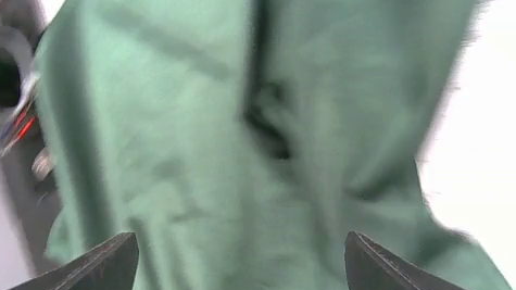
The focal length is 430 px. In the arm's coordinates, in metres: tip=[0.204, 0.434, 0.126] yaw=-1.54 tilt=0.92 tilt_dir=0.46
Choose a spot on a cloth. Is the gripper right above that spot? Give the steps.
Cloth: pixel (326, 27)
Going straight down, the gripper lands at: (333, 210)
Gap right in the picture ≈ -0.004 m
Gap up in the picture ≈ 0.101 m
Picture right, in the arm's axes = (cos(yaw), sin(yaw)) = (cos(-1.54), sin(-1.54)) = (0.031, -1.000)
Picture up, in the arm's axes = (-sin(yaw), cos(yaw)) = (1.000, 0.031)
Move = gap right × picture right + gap up × picture up = -0.004 × (0.031, -1.000) + 0.101 × (1.000, 0.031) = (0.101, 0.007) m
New position = tip + move = (0.204, 0.434) + (0.101, 0.007) = (0.305, 0.441) m
Length of the move = √(0.101² + 0.007²) = 0.101 m
Lined up (within 0.02 m)? 0.101 ≥ 0.02, so no
